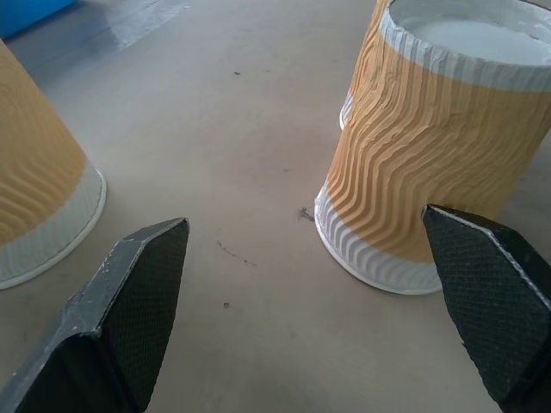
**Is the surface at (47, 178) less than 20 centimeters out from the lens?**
yes

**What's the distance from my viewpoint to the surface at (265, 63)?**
~24.4 centimeters

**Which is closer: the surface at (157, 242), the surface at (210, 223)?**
the surface at (157, 242)

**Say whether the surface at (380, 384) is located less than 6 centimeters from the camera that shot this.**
no

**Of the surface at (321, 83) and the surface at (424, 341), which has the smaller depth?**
the surface at (424, 341)

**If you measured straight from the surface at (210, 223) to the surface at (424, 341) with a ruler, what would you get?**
~9.4 centimeters

